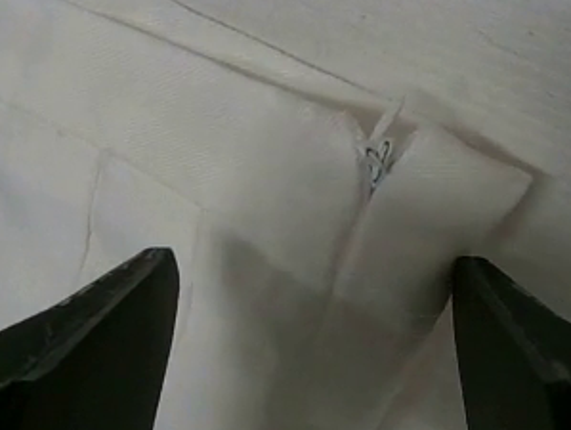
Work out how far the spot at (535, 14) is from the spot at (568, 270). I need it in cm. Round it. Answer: Estimated: 5 centimetres.
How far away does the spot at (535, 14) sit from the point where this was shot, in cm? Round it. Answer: That's 13 centimetres.
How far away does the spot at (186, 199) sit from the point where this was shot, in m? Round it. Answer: Roughly 0.19 metres from the viewpoint.
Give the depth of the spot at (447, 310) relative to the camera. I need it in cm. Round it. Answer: Roughly 11 centimetres.
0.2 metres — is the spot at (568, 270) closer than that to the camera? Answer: yes
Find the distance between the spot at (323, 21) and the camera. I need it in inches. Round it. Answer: 6 inches.
